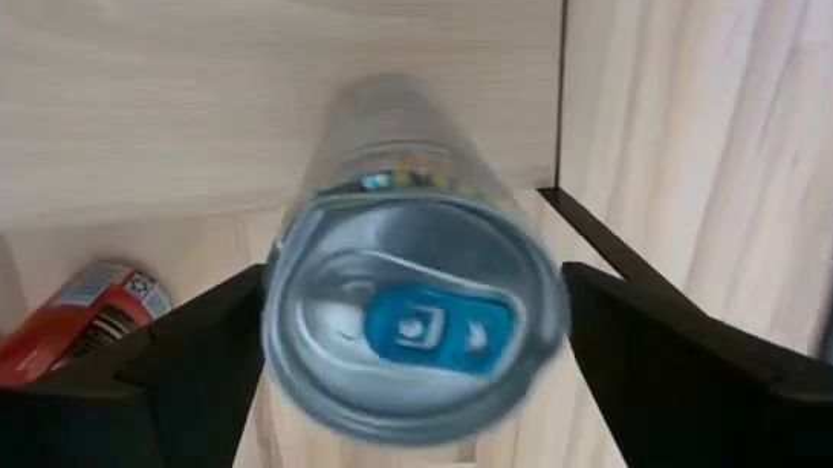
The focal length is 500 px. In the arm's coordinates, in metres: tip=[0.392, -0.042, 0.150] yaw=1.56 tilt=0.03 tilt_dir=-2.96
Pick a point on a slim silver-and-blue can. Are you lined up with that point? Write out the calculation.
Slim silver-and-blue can: at (410, 323)
Going straight down, the gripper lands at: (423, 279)
Error right in the image ≈ -0.004 m
Error up in the image ≈ 0.002 m
Image right, in the arm's axes = (cos(yaw), sin(yaw)) = (cos(1.56), sin(1.56)) = (0.011, 1.000)
Image up, in the arm's axes = (-sin(yaw), cos(yaw)) = (-1.000, 0.011)
Move = error right × image right + error up × image up = -0.004 × (0.011, 1.000) + 0.002 × (-1.000, 0.011) = (-0.002, -0.004) m
Goal = tip + move = (0.392, -0.042) + (-0.002, -0.004) = (0.390, -0.046) m
Distance to move = √((-0.002)² + (-0.004)²) = 0.004 m
Lined up (within 0.02 m)? 0.004 < 0.02, so yes
